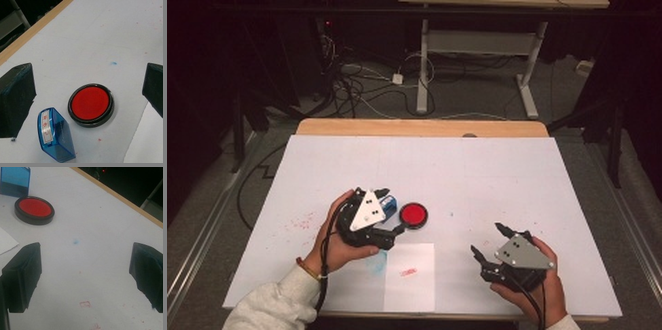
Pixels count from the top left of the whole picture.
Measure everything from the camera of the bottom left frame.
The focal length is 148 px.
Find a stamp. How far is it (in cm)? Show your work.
Location: (15, 181)
Opposite edges: (0, 182), (28, 182)
Apparent span = 28 - 0 = 28 px
True span ~ 4.8 cm
Distance = focal length * true span / apparent span = 148 * 4.8 / 28 = 25.4 cm
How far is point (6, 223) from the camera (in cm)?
22.5
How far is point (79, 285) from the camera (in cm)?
19.4
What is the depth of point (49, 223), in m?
0.259
